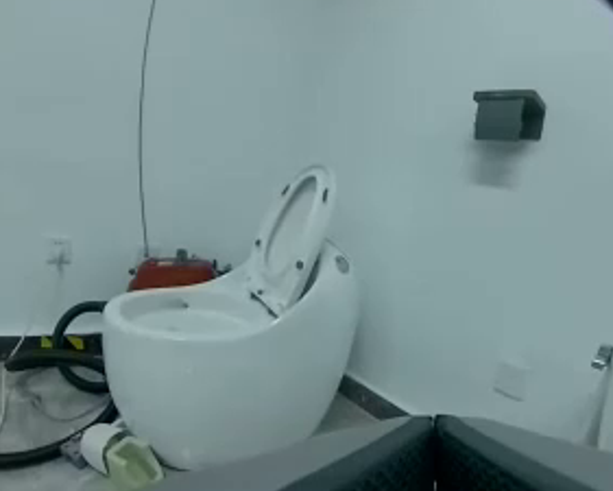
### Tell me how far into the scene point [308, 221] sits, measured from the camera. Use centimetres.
89.9 centimetres

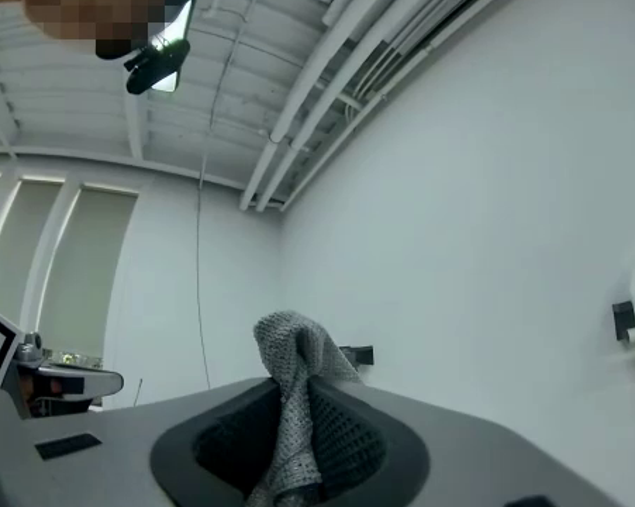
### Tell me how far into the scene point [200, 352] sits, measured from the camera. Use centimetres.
160.1 centimetres

